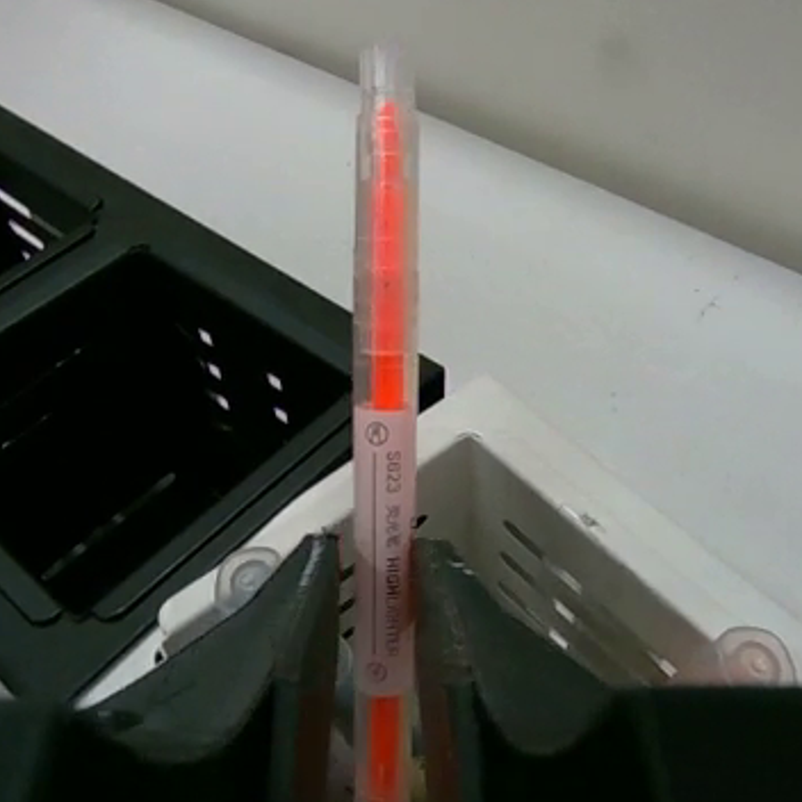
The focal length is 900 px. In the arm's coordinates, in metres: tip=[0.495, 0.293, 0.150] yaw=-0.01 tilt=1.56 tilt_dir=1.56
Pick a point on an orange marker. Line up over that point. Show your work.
Orange marker: pixel (388, 99)
Going straight down, the gripper lands at: (373, 557)
Offset right in the picture ≈ 0.005 m
Offset up in the picture ≈ 0.045 m
Picture right, in the arm's axes = (cos(yaw), sin(yaw)) = (cos(-0.01), sin(-0.01)) = (1.000, -0.010)
Picture up, in the arm's axes = (-sin(yaw), cos(yaw)) = (0.010, 1.000)
Move = offset right × picture right + offset up × picture up = 0.005 × (1.000, -0.010) + 0.045 × (0.010, 1.000) = (0.005, 0.045) m
Goal = tip + move = (0.495, 0.293) + (0.005, 0.045) = (0.500, 0.338) m
Length of the move = √(0.005² + 0.045²) = 0.045 m
Lined up before the move (within 0.02 m)? 0.045 ≥ 0.02, so no
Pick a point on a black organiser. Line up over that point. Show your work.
Black organiser: pixel (58, 395)
Going straight down, the gripper lands at: (373, 557)
Offset right in the picture ≈ -0.085 m
Offset up in the picture ≈ 0.077 m
Picture right, in the arm's axes = (cos(yaw), sin(yaw)) = (cos(-0.01), sin(-0.01)) = (1.000, -0.010)
Picture up, in the arm's axes = (-sin(yaw), cos(yaw)) = (0.010, 1.000)
Move = offset right × picture right + offset up × picture up = -0.085 × (1.000, -0.010) + 0.077 × (0.010, 1.000) = (-0.084, 0.078) m
Goal = tip + move = (0.495, 0.293) + (-0.084, 0.078) = (0.411, 0.371) m
Length of the move = √((-0.084)² + 0.078²) = 0.115 m
Lined up before the move (within 0.02 m)? 0.115 ≥ 0.02, so no
